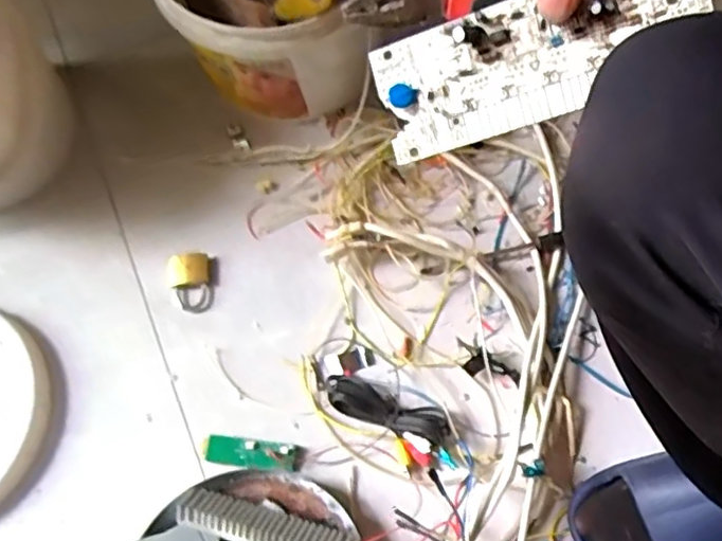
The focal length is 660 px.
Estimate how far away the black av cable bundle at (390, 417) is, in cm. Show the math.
Edges: (325, 381), (450, 437)
Physical size ≈ 12.8 cm
Apparent size = √((450 - 325)² + (437 - 381)²) = 137 px
Depth = focal length · physical size / apparent size = 660 · 12.8 / 137 = 61.7 cm
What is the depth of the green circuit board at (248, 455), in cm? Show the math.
Edges: (204, 447), (304, 459)
Physical size ≈ 9.2 cm
Apparent size = √((304 - 204)² + (459 - 447)²) = 101 px
Depth = focal length · physical size / apparent size = 660 · 9.2 / 101 = 60.1 cm
